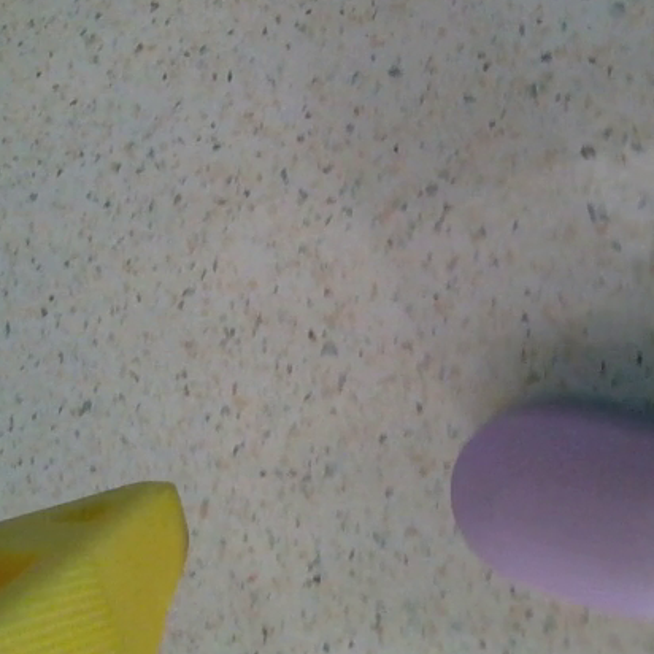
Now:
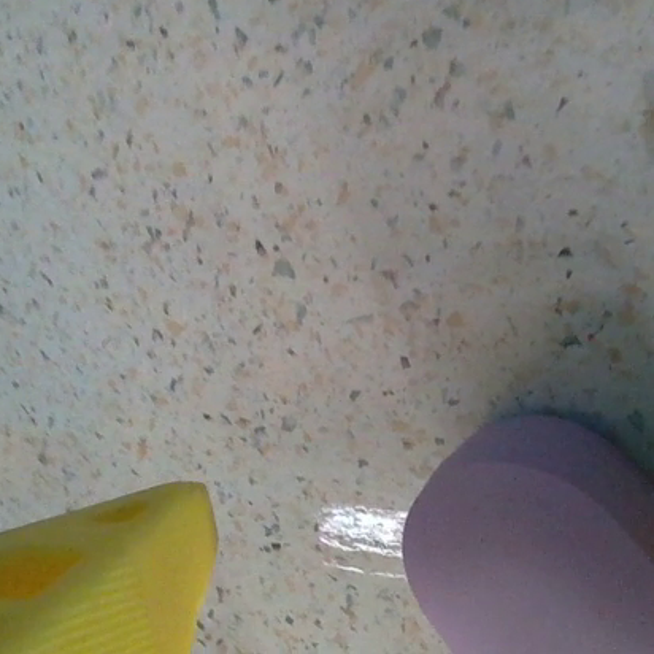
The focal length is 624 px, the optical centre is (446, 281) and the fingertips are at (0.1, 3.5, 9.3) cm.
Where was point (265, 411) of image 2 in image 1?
[311, 462]
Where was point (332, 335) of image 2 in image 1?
[365, 394]
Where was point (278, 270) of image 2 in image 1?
[325, 350]
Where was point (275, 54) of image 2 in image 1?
[326, 204]
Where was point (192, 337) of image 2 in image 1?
[255, 409]
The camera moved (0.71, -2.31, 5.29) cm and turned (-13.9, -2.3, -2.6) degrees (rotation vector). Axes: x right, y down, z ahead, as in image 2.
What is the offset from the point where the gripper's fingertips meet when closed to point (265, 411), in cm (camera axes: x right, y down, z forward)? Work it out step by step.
Same point in image 1: (311, 462)
Lens distortion: small
Corrected for the turn = (311, 462) rotated by (13.9, 2.3, 2.6) degrees = (337, 300)
Parallax in y = 300 - 411 = -111 px
Pixels from centre = 300 - 281 = 19 px
Depth = (focal length * move down - pixels from centre * move ahead) / parallax = (624 * (-2.31) - 19 * 5.29) / (-111) = (-1441.44 - 100.51) / (-111) = -1541.95 / (-111) = 13.9 cm
Right of the camera = (x - centre x) * depth / focal length = (265 - 446) * 13.9 / 624 = -4.0 cm
Down from the camera = (y - centre y) * depth / focal length = (411 - 281) * 13.9 / 624 = 2.9 cm
From the fingertips = (right, down, depth) - fingertips = (-4.0, 2.9, 13.9) - (0.1, 3.5, 9.3) = (-4.1, -0.6, 4.6) cm
Between the fingers? no
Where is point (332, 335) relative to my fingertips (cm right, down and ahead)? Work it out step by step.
Same point in image 1: (365, 394)
Lens distortion: small
Corrected for the turn = (365, 394) rotated by (13.9, 2.3, 2.6) degrees = (390, 238)
Parallax in y = 238 - 335 = -97 px
Pixels from centre = 238 - 281 = -43 px
Depth = (focal length * move down - pixels from centre * move ahead) / parallax = (624 * (-2.31) - (-43) * 5.29) / (-97) = (-1441.44 - (-227.47)) / (-97) = -1213.97 / (-97) = 12.5 cm
Right of the camera = (x - centre x) * depth / focal length = (332 - 446) * 12.5 / 624 = -2.3 cm
Down from the camera = (y - centre y) * depth / focal length = (335 - 281) * 12.5 / 624 = 1.1 cm
From the fingertips = (right, down, depth) - fingertips = (-2.3, 1.1, 12.5) - (0.1, 3.5, 9.3) = (-2.4, -2.4, 3.2) cm
Between the fingers? no
